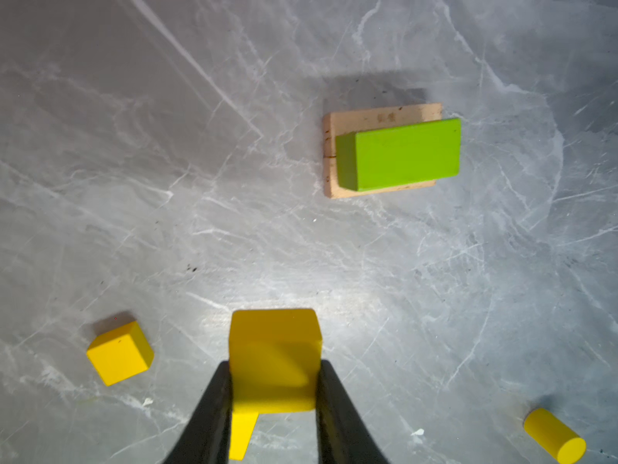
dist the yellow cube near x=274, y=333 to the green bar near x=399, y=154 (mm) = 109
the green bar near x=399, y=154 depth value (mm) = 145
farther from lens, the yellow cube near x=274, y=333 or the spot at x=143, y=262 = spot at x=143, y=262
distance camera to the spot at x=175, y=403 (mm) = 195
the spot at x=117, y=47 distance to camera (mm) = 133
